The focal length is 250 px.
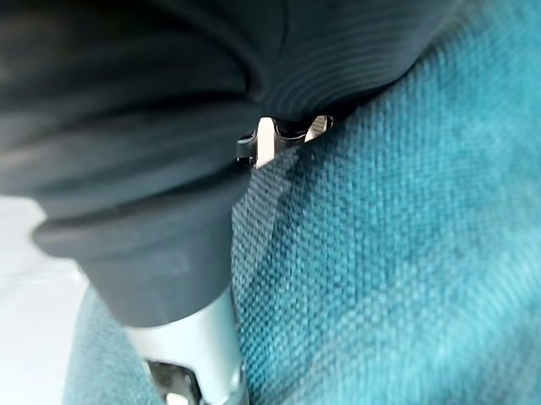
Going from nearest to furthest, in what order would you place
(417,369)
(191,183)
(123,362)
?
(191,183) < (417,369) < (123,362)

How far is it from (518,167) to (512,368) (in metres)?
0.07

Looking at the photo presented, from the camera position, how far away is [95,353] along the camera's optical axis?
0.405ft

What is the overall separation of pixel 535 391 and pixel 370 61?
116 mm

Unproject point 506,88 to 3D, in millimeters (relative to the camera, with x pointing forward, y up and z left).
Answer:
(96, 47, -91)

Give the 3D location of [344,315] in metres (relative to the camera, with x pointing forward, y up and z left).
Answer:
(0.091, -0.037, -0.028)

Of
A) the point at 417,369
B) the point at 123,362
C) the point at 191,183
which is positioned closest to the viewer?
the point at 191,183

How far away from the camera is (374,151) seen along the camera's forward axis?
10.3 cm

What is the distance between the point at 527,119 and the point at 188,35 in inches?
4.81

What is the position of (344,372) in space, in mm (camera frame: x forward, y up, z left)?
(96, -59, -30)

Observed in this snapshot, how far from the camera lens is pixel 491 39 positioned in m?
0.09

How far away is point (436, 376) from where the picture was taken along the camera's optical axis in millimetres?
83

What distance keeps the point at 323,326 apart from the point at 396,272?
0.03m

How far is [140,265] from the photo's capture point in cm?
6.3

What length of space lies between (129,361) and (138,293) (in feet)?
0.25

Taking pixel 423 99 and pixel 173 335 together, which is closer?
pixel 173 335

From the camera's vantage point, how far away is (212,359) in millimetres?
82

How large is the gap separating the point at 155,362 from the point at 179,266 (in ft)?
0.11

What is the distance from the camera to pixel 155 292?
6.7cm

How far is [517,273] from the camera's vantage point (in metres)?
0.09

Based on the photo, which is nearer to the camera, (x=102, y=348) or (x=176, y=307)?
(x=176, y=307)

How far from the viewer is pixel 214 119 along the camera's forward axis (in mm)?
55

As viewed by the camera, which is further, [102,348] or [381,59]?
[102,348]
